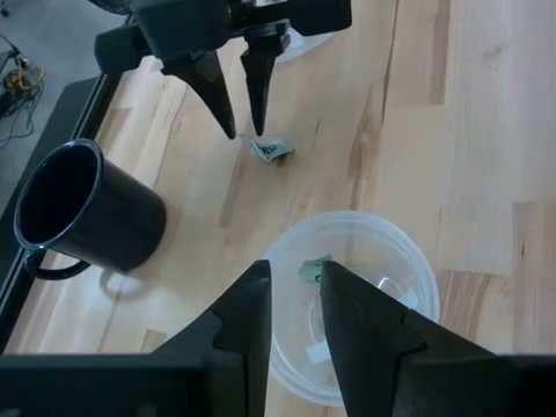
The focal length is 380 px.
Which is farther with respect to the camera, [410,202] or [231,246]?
[231,246]

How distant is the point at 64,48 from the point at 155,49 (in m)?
2.930

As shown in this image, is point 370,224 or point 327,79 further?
point 327,79

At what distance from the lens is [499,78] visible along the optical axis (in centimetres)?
27.8

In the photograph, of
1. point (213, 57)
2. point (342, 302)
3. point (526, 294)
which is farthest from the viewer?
point (213, 57)

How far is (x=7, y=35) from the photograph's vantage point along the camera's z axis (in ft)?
10.105

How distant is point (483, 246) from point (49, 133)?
98.76 inches

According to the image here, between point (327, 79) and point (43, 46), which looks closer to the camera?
point (327, 79)

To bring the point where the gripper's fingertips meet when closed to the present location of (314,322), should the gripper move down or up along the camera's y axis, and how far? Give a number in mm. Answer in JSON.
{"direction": "down", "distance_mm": 58}

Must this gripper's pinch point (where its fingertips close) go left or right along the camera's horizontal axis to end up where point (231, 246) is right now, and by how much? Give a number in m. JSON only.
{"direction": "left", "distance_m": 0.045}

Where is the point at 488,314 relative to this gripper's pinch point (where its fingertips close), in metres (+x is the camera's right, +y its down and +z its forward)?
(0.116, 0.042, 0.111)

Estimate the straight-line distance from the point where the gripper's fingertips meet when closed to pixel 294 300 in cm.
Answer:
16.6

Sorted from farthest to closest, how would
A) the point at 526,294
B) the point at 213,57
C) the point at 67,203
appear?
the point at 67,203, the point at 213,57, the point at 526,294

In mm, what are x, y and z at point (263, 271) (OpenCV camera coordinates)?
(-4, 16, 97)

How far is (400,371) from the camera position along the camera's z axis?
2.40 inches

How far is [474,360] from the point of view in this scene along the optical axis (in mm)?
44

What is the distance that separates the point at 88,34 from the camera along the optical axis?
8.165 feet

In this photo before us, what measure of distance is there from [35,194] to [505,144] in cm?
37.5

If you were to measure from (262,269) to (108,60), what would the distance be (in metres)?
0.244

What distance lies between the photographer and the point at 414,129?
0.949ft

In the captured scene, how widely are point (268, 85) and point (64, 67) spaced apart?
2.724 m

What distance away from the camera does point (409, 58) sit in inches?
12.50

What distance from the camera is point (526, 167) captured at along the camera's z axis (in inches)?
9.66

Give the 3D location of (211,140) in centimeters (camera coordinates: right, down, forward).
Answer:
(-6.8, -6.8, 37.7)

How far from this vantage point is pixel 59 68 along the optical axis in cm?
247.1

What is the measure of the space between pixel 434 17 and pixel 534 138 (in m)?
0.141

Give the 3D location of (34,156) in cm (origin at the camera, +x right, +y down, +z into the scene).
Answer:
(-145.7, -30.8, 216.7)
